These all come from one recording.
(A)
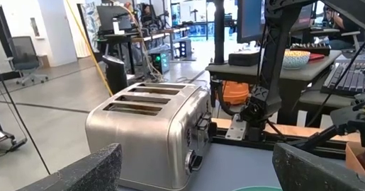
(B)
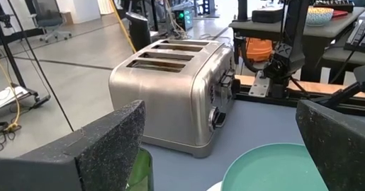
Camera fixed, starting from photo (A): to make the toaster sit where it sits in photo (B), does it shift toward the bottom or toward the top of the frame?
toward the top

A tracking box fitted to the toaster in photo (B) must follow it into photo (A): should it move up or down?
down

